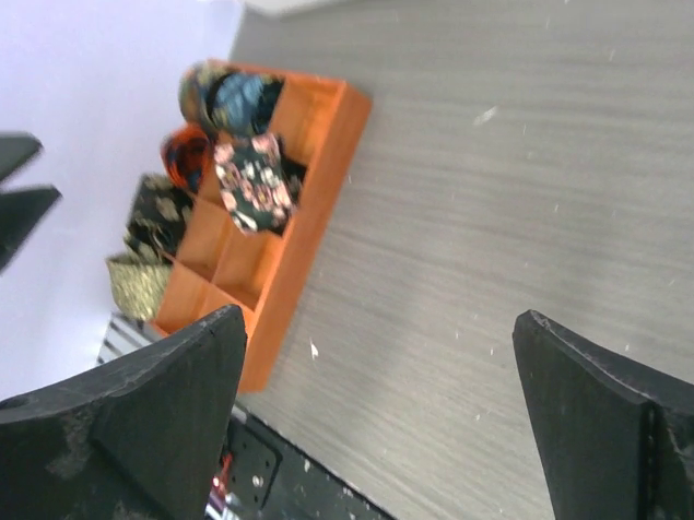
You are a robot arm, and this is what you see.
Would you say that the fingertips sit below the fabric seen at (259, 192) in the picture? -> yes
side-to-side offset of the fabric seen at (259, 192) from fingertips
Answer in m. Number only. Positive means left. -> 0.123
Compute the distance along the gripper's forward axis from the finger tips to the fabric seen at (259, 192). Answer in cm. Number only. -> 27.2
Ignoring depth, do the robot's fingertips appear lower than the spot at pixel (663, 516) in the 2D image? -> no
